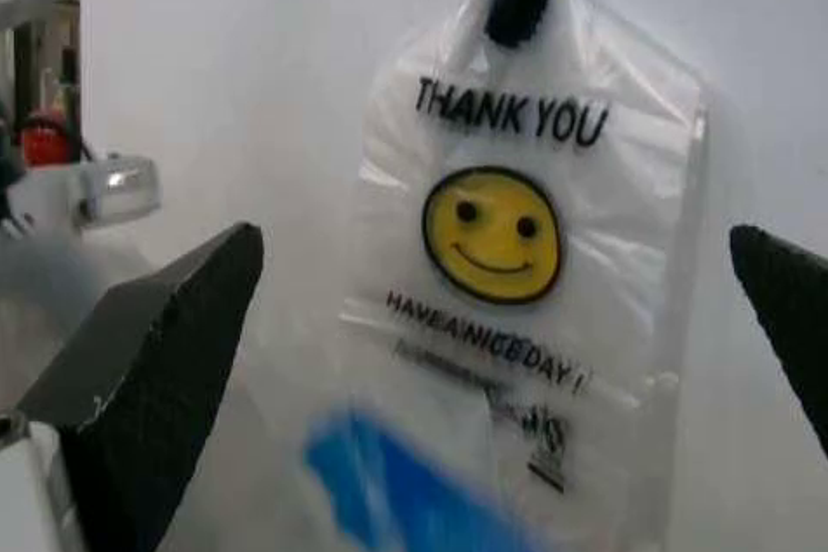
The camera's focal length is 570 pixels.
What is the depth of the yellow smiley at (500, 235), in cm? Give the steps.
Actual span: about 12.4 cm
Edges: (423, 235), (559, 235)
Span in the image = 559 - 423 = 136 px
Distance from the camera = focal length * actual span / span in the image = 570 * 12.4 / 136 = 52.0 cm
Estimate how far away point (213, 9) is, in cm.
72.0
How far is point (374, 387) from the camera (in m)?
0.557
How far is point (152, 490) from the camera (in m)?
0.078
